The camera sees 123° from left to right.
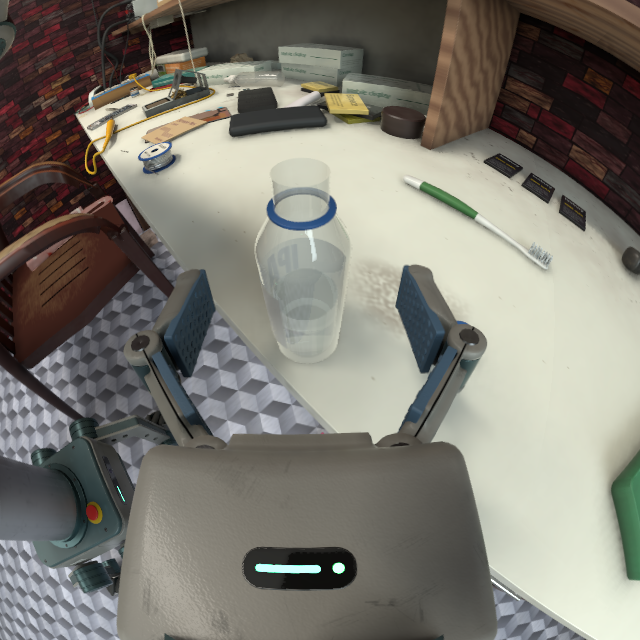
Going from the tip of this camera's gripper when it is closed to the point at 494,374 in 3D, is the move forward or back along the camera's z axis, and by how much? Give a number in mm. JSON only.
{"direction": "forward", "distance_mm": 52}

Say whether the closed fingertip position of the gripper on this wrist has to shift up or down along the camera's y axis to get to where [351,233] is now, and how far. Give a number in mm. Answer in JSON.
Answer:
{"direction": "up", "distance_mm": 63}

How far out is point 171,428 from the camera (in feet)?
0.255

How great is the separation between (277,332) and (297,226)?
3.00 inches

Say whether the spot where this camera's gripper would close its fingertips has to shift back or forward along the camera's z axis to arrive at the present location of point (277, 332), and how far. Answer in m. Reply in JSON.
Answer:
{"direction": "forward", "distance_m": 0.032}

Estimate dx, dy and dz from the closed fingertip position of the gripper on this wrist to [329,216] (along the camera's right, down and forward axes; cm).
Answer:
(1.1, -2.5, -2.7)

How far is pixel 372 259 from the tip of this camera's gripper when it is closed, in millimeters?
123

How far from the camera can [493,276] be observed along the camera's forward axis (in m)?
0.236

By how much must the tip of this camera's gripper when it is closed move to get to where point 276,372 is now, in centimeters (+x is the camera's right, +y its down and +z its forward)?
(-2.2, 4.9, 5.9)

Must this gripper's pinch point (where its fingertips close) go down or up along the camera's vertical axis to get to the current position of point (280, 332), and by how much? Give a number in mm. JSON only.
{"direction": "down", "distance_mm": 21}

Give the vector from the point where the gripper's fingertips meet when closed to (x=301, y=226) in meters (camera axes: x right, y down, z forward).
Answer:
(0.000, -0.020, -0.030)

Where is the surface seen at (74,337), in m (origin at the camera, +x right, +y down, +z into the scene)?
(-1.121, 0.080, 1.040)

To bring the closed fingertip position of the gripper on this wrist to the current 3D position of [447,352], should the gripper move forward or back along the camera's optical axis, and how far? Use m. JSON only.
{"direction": "back", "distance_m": 0.044}

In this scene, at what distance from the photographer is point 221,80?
586mm

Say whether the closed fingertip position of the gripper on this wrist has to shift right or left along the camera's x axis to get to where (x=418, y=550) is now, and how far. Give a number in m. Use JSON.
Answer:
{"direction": "right", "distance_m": 0.024}

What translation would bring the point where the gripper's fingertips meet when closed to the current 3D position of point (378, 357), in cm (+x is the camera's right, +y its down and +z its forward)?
(4.6, 3.9, 6.0)

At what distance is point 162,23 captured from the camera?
57.7 centimetres

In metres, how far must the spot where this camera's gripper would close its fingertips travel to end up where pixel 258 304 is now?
0.090
